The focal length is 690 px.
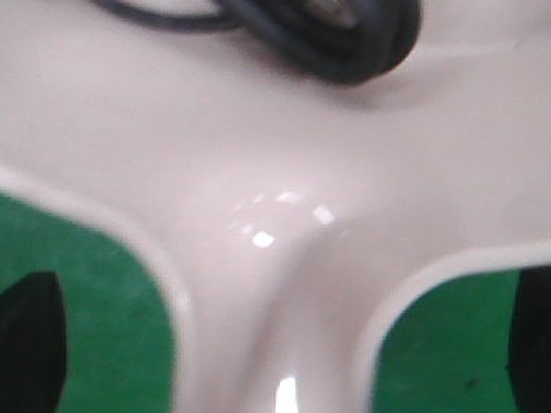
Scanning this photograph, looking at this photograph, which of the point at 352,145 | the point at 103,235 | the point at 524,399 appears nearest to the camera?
the point at 524,399

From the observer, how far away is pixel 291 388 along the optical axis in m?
0.11

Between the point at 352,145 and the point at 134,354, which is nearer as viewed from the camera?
the point at 352,145

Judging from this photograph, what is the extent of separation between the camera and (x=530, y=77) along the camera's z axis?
149 mm

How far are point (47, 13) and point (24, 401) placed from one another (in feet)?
0.26

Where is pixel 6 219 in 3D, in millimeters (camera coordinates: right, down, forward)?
(-72, 3, 189)

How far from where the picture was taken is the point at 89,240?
0.617 feet

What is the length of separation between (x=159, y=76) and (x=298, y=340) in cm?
6.2

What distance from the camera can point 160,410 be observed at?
0.680 feet

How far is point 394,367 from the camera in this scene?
190mm

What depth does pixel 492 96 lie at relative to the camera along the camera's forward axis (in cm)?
14.8

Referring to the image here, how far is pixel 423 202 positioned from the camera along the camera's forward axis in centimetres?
12.6

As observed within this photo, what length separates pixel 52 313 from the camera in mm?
114

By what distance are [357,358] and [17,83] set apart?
0.07 metres

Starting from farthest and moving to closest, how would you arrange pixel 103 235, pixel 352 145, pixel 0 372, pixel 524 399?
pixel 103 235 → pixel 352 145 → pixel 524 399 → pixel 0 372

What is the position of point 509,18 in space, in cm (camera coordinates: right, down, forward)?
(5.1, -4.1, 14.7)

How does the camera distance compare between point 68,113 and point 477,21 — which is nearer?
point 68,113

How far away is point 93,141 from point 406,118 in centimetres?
6.6

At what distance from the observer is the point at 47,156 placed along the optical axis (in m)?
0.11

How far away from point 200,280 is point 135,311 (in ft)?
0.26

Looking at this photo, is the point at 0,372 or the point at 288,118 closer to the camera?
the point at 0,372

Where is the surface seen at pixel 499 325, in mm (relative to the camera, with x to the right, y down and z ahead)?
(57, 30, 179)
